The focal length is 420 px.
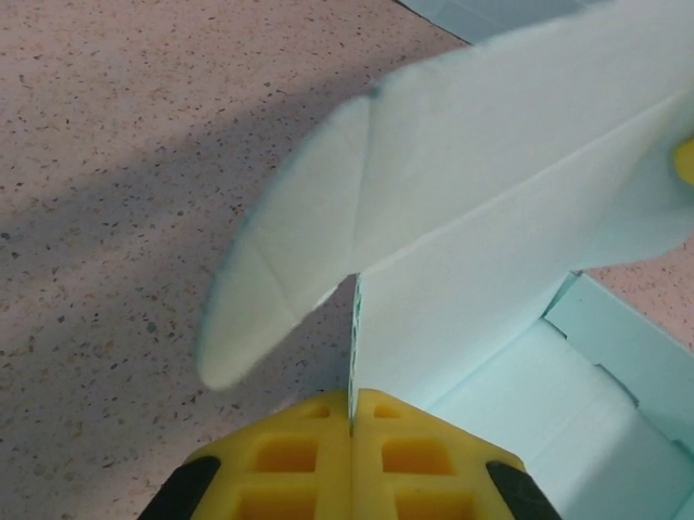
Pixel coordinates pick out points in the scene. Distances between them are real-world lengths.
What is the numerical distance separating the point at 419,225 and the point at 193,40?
10.57 inches

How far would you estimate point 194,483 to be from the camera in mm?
58

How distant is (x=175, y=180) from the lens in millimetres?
233

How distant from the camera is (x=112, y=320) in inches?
7.67

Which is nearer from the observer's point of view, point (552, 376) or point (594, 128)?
point (594, 128)

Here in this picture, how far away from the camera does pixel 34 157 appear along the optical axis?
0.725 feet

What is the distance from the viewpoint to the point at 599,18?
0.077 metres

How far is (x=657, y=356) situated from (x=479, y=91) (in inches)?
7.78

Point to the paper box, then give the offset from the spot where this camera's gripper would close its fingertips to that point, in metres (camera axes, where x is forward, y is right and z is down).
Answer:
(487, 259), offset (0.026, 0.039, -0.034)

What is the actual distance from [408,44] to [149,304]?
26.5 cm

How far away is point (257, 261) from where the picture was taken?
6.2 cm

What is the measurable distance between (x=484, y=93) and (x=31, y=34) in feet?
0.999

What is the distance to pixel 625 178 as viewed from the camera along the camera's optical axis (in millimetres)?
153

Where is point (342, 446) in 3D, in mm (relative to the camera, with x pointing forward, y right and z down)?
(67, -1, 30)

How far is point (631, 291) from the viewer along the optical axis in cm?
26.4

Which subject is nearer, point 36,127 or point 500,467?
point 500,467

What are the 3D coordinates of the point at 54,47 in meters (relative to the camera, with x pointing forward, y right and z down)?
(0.254, -0.178, -0.129)

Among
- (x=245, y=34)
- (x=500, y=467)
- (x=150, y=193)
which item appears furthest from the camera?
(x=245, y=34)
